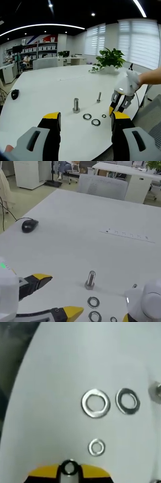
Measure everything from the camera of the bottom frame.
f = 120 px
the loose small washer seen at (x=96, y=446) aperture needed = 0.02 m
